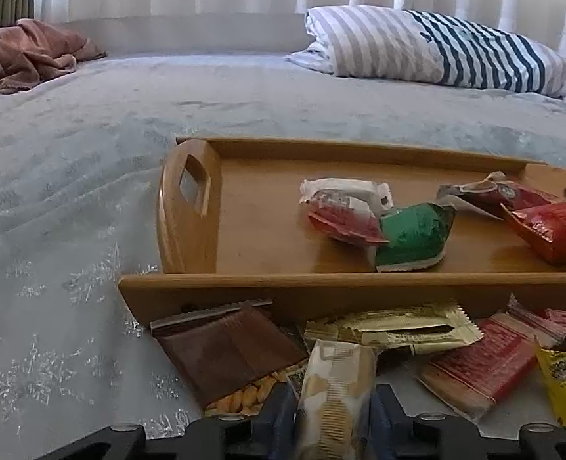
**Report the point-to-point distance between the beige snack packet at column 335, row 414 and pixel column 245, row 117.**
~53.9 cm.

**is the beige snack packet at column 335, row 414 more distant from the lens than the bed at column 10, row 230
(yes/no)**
No.

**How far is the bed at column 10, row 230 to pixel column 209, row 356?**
~18.5 cm.

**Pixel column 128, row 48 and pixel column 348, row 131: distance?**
~134.9 cm.

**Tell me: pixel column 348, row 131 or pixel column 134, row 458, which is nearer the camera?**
Pixel column 134, row 458.

